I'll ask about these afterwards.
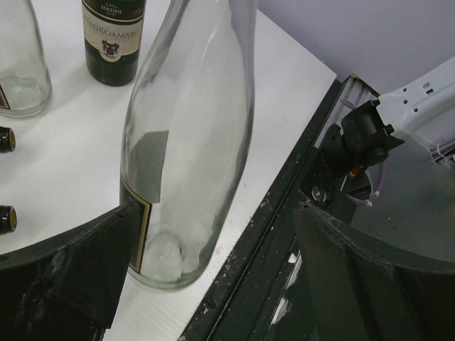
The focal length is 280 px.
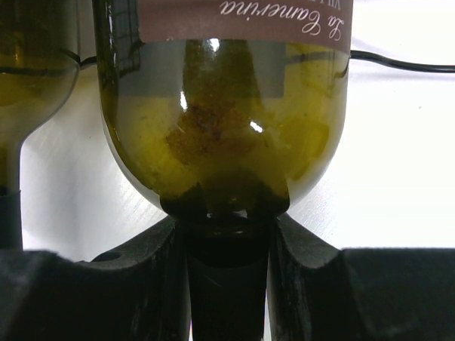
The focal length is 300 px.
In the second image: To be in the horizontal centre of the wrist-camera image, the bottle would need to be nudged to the right.
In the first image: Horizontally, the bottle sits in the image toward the left.
